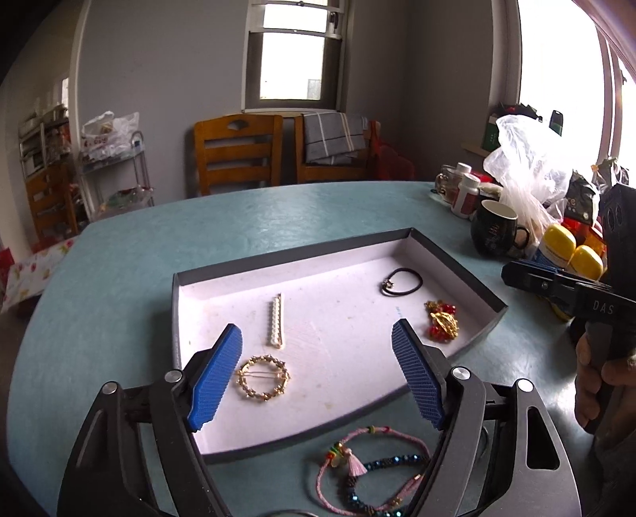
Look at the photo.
I'd like the distance from the camera to the pearl hair clip at (276, 327). (Unit: mm) Return JSON.
Answer:
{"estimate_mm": 212}
What depth does the camera see the shallow grey tray at (294, 253) at? (Unit: mm) Return JSON.
Answer:
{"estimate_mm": 257}
I'm trying to tell which is farther from the camera, the surface at (358, 282) or the surface at (162, 333). Return JSON.
Answer:
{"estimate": "surface at (358, 282)"}
How much farther from the camera is the surface at (273, 127) than the surface at (337, 467)? (Unit: mm) Return JSON.
Answer:
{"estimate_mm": 871}
Is the round gold brooch at (262, 377) nearer to the point the photo was taken from than the surface at (196, 144)? Return JSON.
Answer:
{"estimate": true}
Which lies at a shorter distance from the camera: the surface at (390, 173) or the surface at (314, 339)? Return JSON.
Answer:
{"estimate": "surface at (314, 339)"}
Taking depth into account, what's the distance between the round gold brooch at (262, 377) and the pearl hair clip at (276, 327)? (Unit: mm) Return JSON.
Answer:
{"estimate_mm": 51}
What's the length of the vector from the surface at (162, 333) to the shallow grey tray at (294, 253)? (Unit: mm) Return JSON.
Answer:
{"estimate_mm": 161}
